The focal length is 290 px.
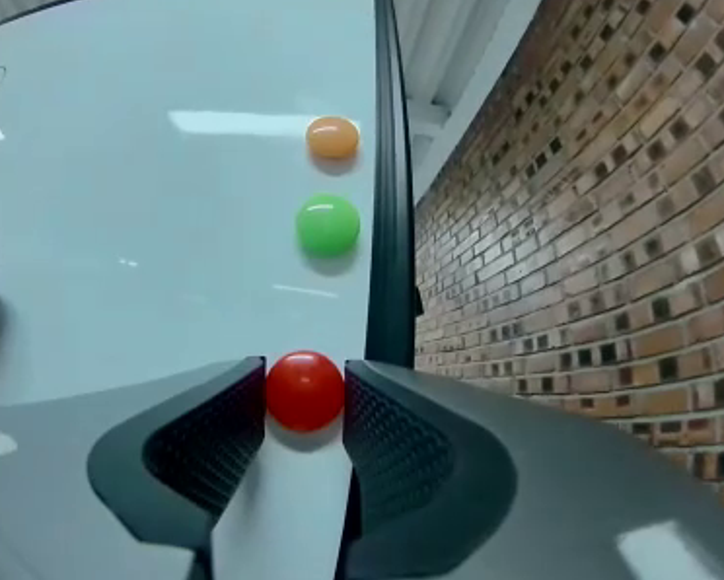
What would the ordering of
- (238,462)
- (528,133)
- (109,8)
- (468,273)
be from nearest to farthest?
(238,462), (109,8), (528,133), (468,273)

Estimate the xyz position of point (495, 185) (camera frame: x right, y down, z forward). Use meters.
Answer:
(0.554, -0.398, 1.121)

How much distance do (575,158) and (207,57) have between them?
956mm

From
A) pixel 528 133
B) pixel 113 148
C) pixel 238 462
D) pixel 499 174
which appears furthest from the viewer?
pixel 499 174

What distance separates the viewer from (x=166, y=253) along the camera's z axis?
11.7 cm

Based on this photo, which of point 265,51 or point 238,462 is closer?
point 238,462

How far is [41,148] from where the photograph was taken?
106 millimetres

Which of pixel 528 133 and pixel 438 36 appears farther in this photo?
pixel 438 36

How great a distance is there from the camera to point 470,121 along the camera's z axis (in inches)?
51.24

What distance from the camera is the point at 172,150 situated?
0.402 feet

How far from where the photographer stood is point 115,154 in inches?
4.58

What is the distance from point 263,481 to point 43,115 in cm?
26.9

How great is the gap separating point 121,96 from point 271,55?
4.20 inches

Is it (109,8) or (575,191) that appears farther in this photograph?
(575,191)

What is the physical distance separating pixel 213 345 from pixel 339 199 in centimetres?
8.7

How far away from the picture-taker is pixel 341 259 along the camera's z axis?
135 millimetres

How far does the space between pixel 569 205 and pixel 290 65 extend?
0.898m

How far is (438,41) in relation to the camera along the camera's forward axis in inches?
48.46

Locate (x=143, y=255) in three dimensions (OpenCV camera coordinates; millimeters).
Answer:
(-102, -12, 115)

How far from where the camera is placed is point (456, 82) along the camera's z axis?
1.481 m

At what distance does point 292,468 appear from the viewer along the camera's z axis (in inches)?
4.25

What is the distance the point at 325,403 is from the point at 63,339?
0.427ft

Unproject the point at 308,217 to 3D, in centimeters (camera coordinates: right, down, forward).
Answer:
(-2.4, -3.3, 12.9)
